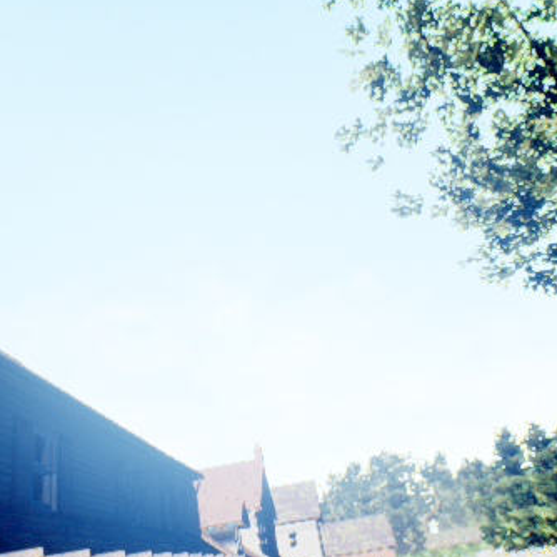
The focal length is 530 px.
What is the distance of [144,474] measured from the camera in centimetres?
1601

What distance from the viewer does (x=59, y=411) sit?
11511 millimetres

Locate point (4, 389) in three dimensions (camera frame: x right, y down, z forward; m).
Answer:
(-5.20, 2.11, 9.55)

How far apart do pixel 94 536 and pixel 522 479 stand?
197 ft

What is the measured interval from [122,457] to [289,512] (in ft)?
149

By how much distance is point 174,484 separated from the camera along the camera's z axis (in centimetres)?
1898

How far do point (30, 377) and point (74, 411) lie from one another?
2.38 metres

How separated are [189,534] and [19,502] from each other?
1172 cm

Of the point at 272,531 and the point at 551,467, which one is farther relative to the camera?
the point at 551,467

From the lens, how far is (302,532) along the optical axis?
53.3 m

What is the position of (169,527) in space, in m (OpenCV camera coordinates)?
(-3.78, 8.53, 17.38)

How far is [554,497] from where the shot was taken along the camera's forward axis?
51.1 meters

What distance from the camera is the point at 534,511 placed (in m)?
57.4

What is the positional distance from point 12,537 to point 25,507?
85.5 inches

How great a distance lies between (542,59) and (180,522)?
19458 mm

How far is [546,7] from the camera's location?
17.8 meters

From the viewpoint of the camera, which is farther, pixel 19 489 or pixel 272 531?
pixel 272 531

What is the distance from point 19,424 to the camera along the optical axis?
31.9ft

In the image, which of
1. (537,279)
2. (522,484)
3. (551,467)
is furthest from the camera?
(522,484)

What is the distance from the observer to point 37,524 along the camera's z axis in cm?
875

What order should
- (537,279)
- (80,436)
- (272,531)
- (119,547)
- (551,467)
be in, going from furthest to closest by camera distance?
(551,467), (272,531), (537,279), (80,436), (119,547)

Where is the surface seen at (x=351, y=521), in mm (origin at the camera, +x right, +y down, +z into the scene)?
(10116, 35213, 75664)

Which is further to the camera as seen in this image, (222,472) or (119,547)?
(222,472)
